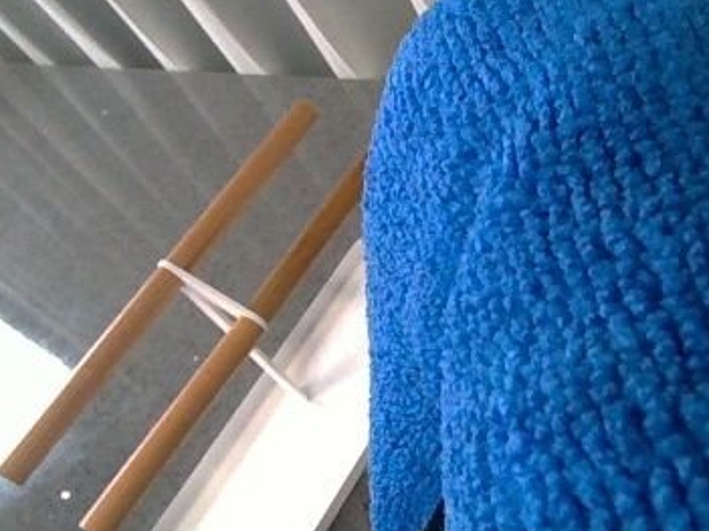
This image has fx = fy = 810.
distance camera to the spot at (x=277, y=146): 17.0 in
depth at the spot at (x=542, y=7): 3.0 in
farther object (the spot at (x=257, y=328) | the spot at (x=473, y=148)): the spot at (x=257, y=328)
the spot at (x=697, y=326) to the spot at (x=645, y=287) straight line: 0.2 in
the spot at (x=697, y=326) observed depth: 2.2 in
farther of the spot at (x=645, y=287) and the spot at (x=188, y=55): the spot at (x=188, y=55)
